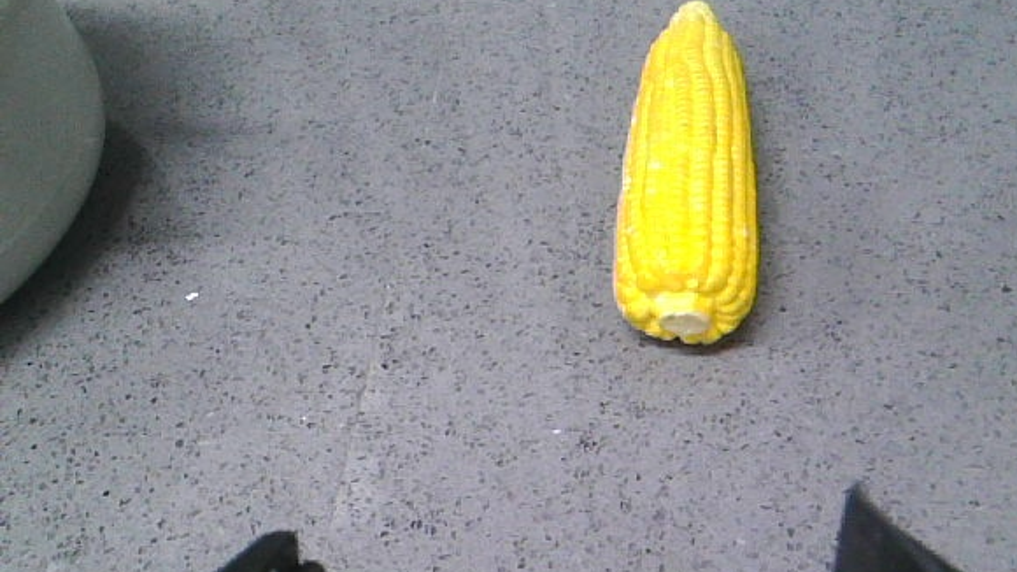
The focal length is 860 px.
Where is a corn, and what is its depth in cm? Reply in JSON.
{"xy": [688, 239], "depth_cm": 29.4}
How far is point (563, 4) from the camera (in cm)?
45.4
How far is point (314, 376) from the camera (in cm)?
32.5
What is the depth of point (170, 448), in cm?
31.0
